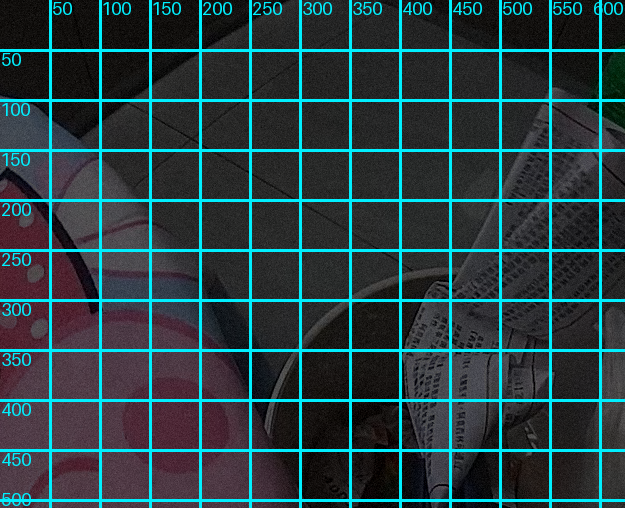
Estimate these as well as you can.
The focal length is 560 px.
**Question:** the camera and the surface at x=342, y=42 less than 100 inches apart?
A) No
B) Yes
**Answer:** B

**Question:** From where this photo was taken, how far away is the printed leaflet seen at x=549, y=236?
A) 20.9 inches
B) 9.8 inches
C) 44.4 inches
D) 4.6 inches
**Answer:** D

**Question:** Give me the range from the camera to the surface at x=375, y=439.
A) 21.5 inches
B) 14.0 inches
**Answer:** B

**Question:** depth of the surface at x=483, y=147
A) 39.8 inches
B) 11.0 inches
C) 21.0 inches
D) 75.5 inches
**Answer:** A

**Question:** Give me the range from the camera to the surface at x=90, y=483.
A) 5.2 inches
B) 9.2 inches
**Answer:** A

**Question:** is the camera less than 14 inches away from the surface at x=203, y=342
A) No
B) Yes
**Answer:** B

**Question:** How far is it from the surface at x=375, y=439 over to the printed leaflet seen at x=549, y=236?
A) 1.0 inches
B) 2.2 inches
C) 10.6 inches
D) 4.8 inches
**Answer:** C

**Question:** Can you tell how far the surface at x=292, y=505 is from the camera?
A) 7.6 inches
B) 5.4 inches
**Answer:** B

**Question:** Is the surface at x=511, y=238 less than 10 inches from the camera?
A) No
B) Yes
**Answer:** B

